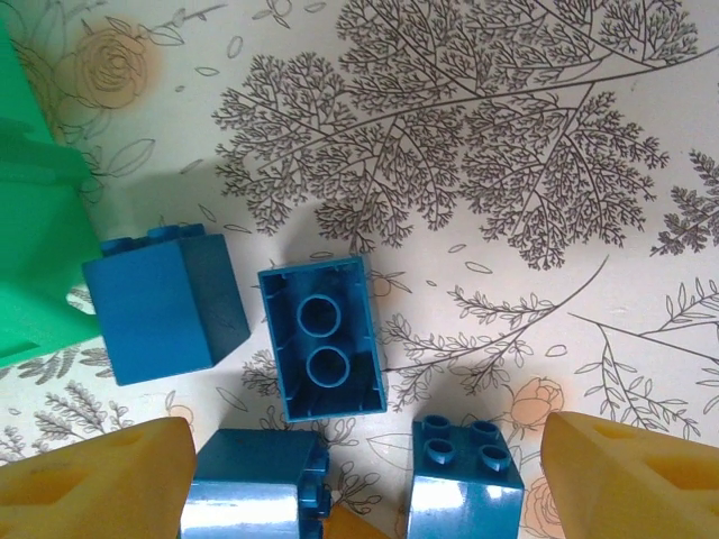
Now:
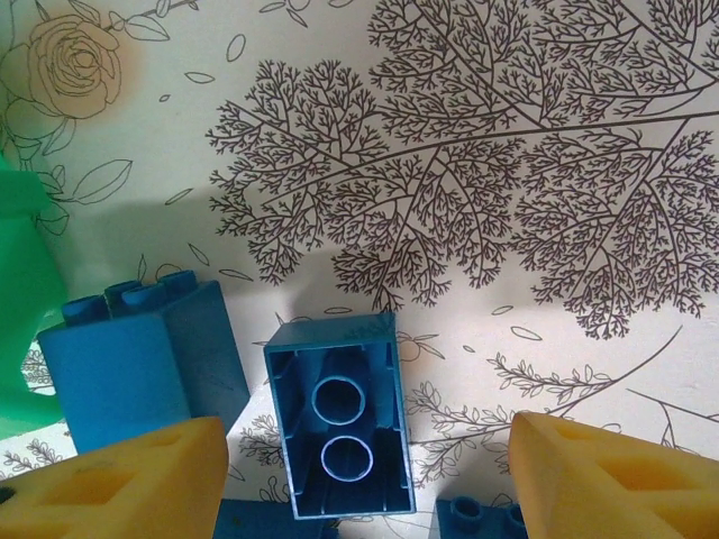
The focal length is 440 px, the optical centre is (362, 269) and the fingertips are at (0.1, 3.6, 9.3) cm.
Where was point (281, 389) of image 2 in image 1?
[273, 307]
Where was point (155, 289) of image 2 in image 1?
[172, 227]
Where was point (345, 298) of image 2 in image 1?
[327, 243]
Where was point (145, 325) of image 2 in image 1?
[165, 251]
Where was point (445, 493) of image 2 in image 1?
[420, 415]
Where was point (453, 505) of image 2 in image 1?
[424, 420]
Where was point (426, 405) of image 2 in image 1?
[398, 334]
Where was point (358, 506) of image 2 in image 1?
[339, 408]
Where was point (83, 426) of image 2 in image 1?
[117, 341]
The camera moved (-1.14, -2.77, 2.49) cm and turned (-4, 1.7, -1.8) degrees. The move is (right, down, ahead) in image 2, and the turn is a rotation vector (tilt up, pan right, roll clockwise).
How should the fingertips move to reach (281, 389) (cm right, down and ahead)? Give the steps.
Same point in image 1: (273, 307)
Lens distortion: small
Without the rotation = (273, 307) rotated by (4, -1.7, 1.8) degrees = (259, 273)
Disparity in y = 273 - 389 = -116 px
Pixels from centre = 273 - 269 = 4 px
Depth = (focal length · move down - pixels from centre · move ahead) / disparity = (440 · (-2.77) - 4 · 2.49) / (-116) = (-1218.8 - 9.96) / (-116) = -1228.76 / (-116) = 10.6 cm
Right of the camera = (x - centre x) · depth / focal length = (281 - 362) · 10.6 / 440 = -2.0 cm
Down from the camera = (y - centre y) · depth / focal length = (389 - 269) · 10.6 / 440 = 2.9 cm
From the fingertips = (right, down, depth) - fingertips = (-2.0, 2.9, 10.6) - (0.1, 3.6, 9.3) = (-2.1, -0.7, 1.3) cm
If I closed now, would that point be between the fingertips? maybe
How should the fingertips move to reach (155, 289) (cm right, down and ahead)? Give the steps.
Same point in image 1: (172, 227)
Lens distortion: small
Without the rotation = (172, 227) rotated by (4, -1.7, 1.8) degrees = (156, 189)
Disparity in y = 189 - 289 = -100 px
Pixels from centre = 189 - 269 = -80 px
Depth = (focal length · move down - pixels from centre · move ahead) / disparity = (440 · (-2.77) - (-80) · 2.49) / (-100) = (-1218.8 - (-199.2)) / (-100) = -1019.6 / (-100) = 10.2 cm
Right of the camera = (x - centre x) · depth / focal length = (155 - 362) · 10.2 / 440 = -4.8 cm
Down from the camera = (y - centre y) · depth / focal length = (289 - 269) · 10.2 / 440 = 0.5 cm
From the fingertips = (right, down, depth) - fingertips = (-4.8, 0.5, 10.2) - (0.1, 3.6, 9.3) = (-4.9, -3.1, 0.9) cm
If I closed now, would that point be between the fingertips? no
